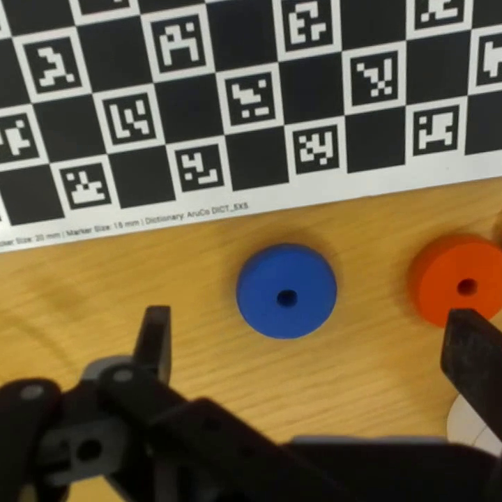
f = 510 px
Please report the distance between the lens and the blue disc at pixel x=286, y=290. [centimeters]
Close to 19.5 cm.
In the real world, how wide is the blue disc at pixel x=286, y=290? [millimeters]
37 mm, roughly.
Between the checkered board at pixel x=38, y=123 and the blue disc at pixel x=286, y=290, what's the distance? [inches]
~4.2 in
